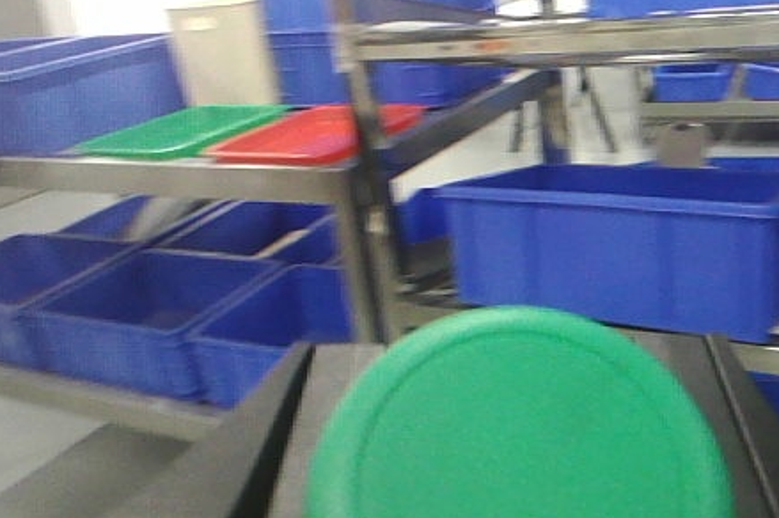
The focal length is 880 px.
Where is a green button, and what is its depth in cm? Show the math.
Position in the image: (519, 479)
Endpoints: (311, 473), (726, 473)
Apparent size = 726 - 311 = 415 px
True size ≈ 3.7 cm
Distance = focal length × true size / apparent size = 880 × 3.7 / 415 = 7.8 cm
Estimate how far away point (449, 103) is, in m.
1.667
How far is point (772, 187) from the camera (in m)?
1.315
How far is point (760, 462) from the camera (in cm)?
8.9
